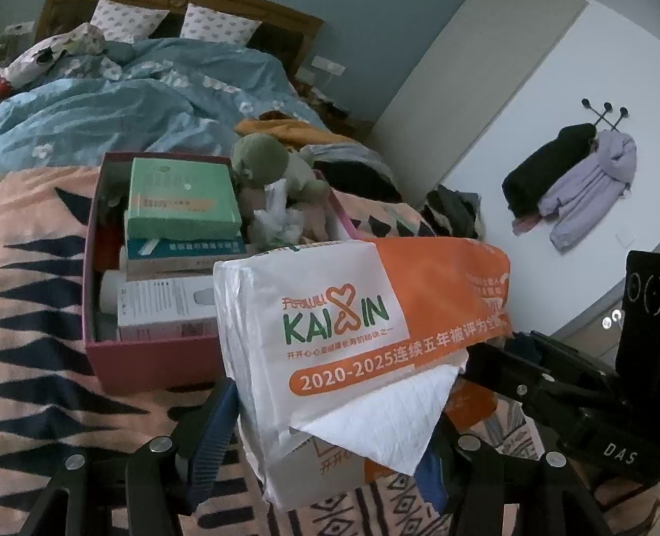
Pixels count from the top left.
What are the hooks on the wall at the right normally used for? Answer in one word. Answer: Hanging
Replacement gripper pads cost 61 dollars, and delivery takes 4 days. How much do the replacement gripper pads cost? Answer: The replacement gripper pads cost 61 dollars.
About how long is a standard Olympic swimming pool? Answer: A standard Olympic swimming pool is 50 metres long.
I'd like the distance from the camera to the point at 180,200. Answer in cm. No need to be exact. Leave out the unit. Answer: 25
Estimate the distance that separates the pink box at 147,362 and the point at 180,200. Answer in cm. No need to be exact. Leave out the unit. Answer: 14
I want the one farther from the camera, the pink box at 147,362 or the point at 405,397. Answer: pink box at 147,362
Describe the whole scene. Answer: A black two-jawed gripper holds an orange and white pack of tissues, with one tissue sticking out. Behind it, an open box holding small cartons and a soft toy rests on a patterned cloth. Further back there is a bed with blue bedding and two pillows, and clothes hang on the wall to the right.
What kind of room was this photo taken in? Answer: It was taken in a bedroom.
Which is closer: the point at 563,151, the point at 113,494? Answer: point at 113,494
